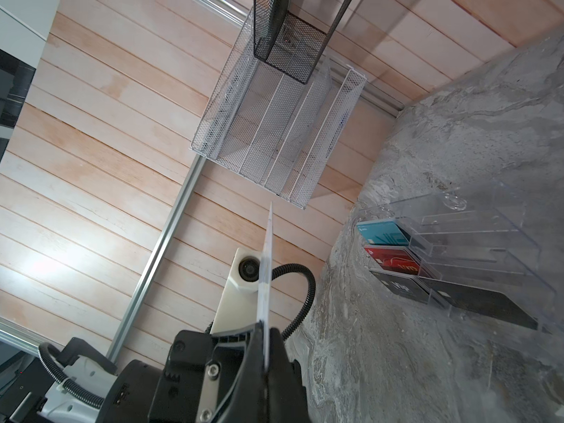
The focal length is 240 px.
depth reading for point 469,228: 9.0 inches
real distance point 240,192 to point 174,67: 14.4 inches
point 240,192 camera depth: 26.8 inches
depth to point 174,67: 24.3 inches
